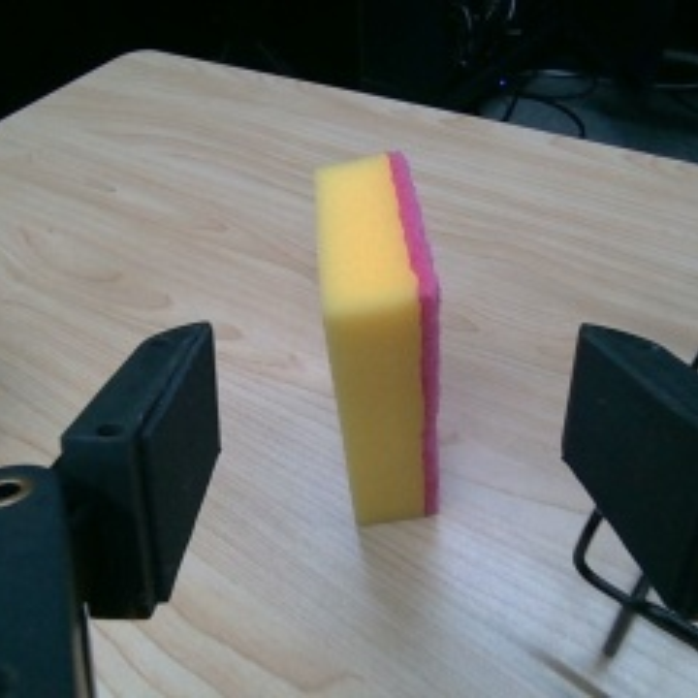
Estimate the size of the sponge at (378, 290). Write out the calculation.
Physical size ≈ 12.2 cm
Endpoints: (363, 162), (407, 517)
Size in pixels = √((407 - 363)² + (517 - 162)²) = 358 px
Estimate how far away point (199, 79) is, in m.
0.519
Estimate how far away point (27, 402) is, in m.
0.295
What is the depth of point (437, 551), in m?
0.222
